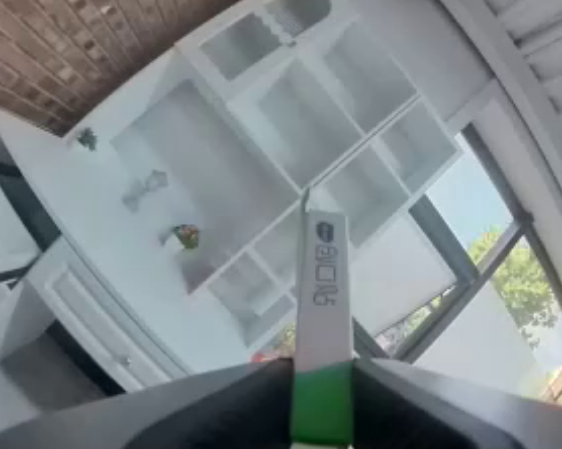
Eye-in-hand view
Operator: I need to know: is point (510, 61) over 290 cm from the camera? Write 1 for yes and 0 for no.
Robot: 0
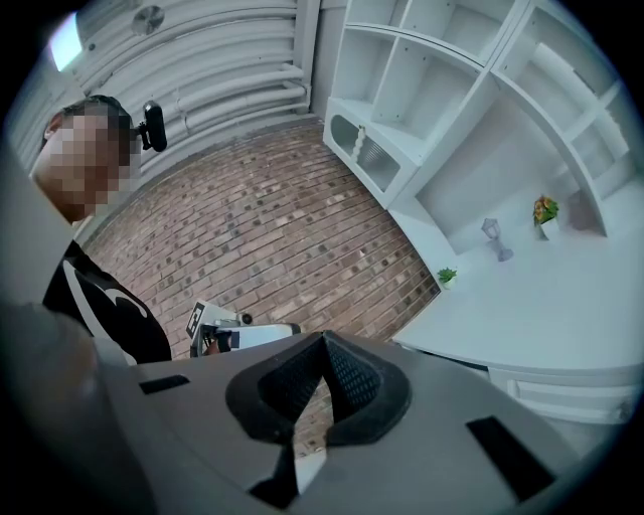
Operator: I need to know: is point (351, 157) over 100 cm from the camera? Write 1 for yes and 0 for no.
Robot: 0
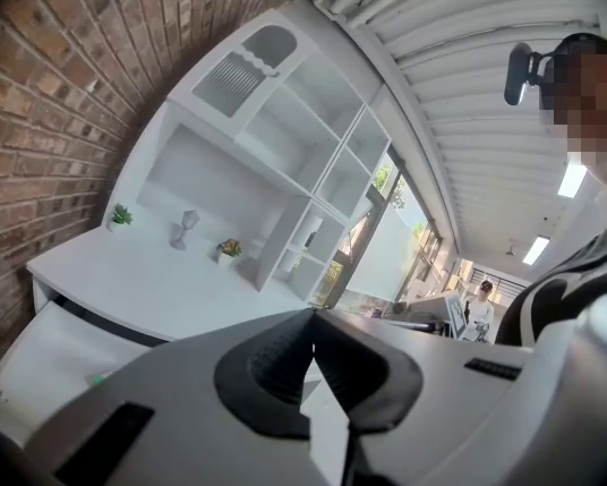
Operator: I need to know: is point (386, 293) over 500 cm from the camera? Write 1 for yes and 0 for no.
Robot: 0
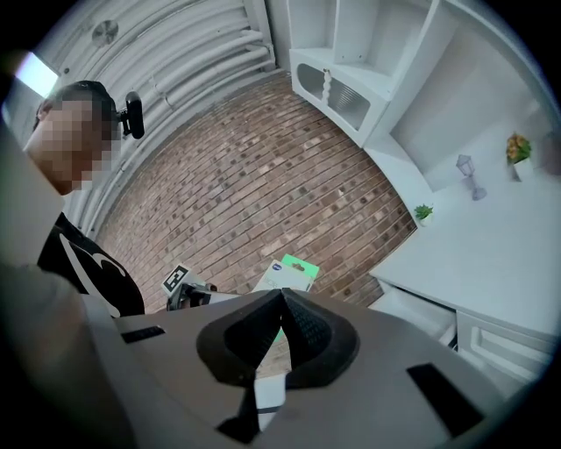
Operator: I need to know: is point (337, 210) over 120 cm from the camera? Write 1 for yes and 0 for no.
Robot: 0
